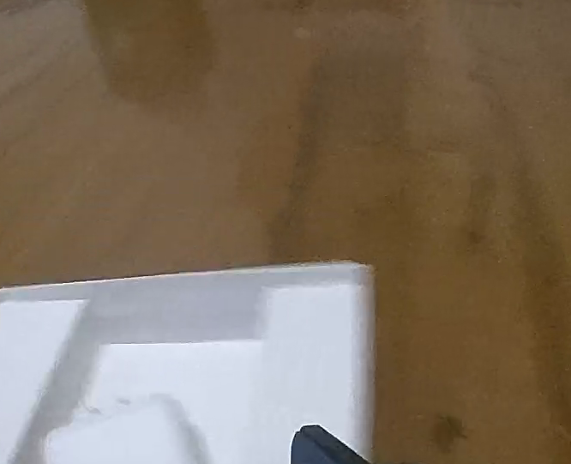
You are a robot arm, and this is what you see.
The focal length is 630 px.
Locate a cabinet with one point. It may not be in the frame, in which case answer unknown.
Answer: unknown
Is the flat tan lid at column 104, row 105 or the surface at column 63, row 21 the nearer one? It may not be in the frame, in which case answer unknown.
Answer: unknown
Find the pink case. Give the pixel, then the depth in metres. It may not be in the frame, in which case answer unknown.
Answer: unknown
